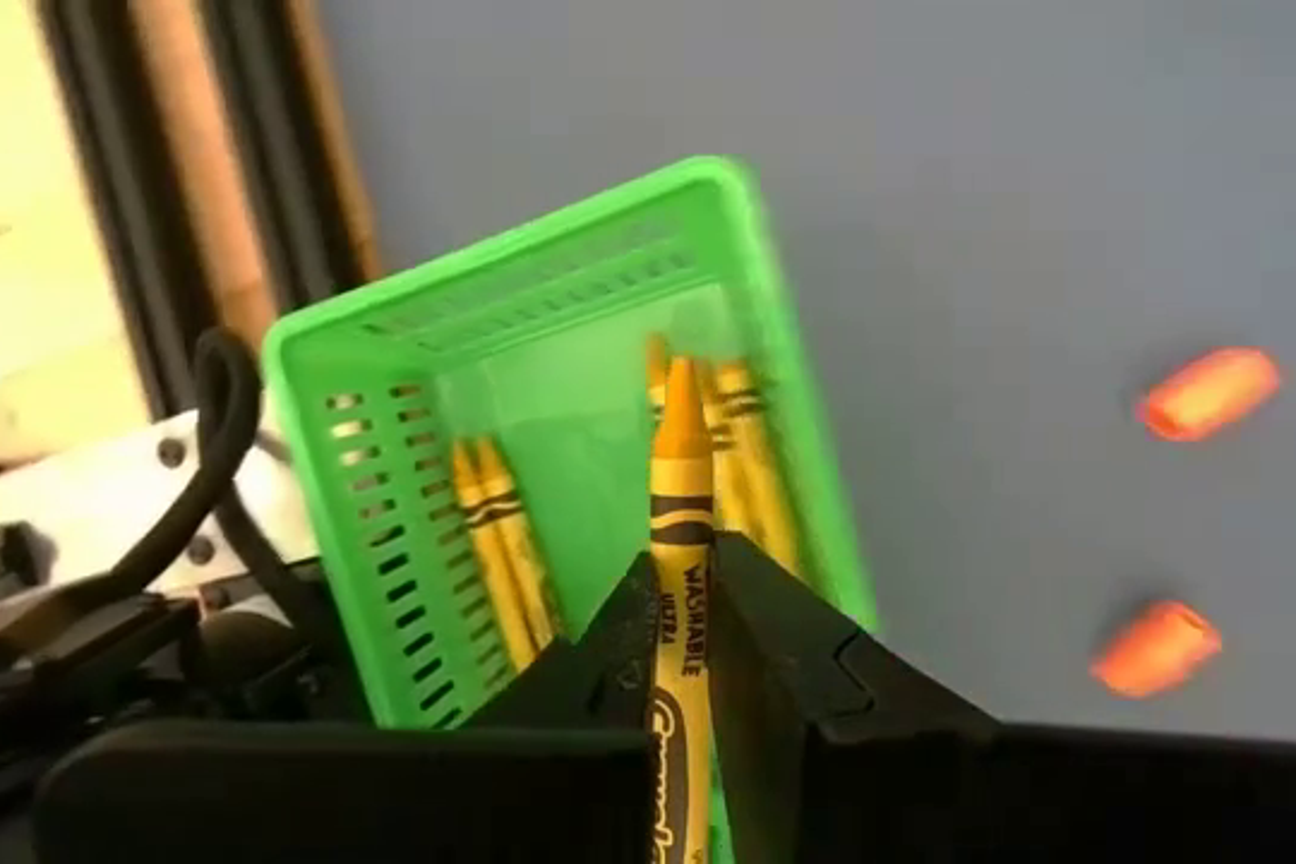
Assuming the lens faces north, is the yellow crayon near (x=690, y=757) west or east of the orange stub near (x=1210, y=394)?
a: west
b: east
Answer: a
Knock the yellow crayon into the orange stub: which way does the orange stub go on camera, left or right?
a: right
b: left
Answer: a
